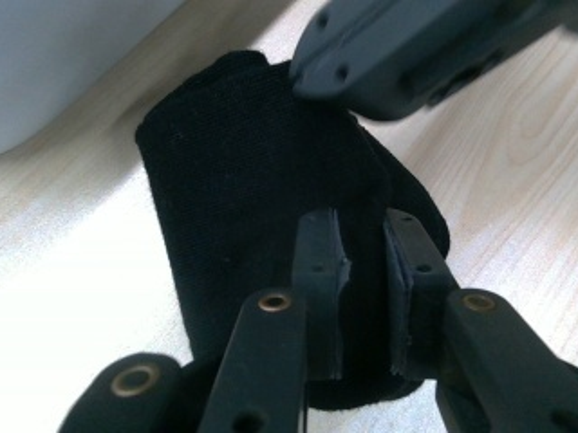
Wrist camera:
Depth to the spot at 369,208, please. Approx. 3.6in
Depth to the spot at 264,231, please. Approx. 3.4in
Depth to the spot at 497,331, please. Approx. 2.3in
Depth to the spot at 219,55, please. Approx. 5.7in
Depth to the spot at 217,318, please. Approx. 3.4in
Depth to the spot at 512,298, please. Approx. 5.7in
